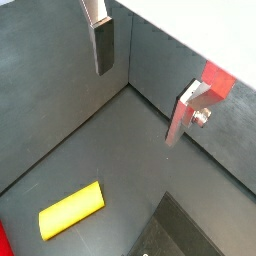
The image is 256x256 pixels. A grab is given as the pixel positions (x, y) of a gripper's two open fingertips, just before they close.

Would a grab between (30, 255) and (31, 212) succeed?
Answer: No

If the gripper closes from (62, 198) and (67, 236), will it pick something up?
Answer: Yes

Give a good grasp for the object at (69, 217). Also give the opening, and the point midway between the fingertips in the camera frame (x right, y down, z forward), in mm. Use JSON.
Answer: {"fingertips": [[70, 191], [78, 232]], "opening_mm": 54, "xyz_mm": [-86, 104, 265]}

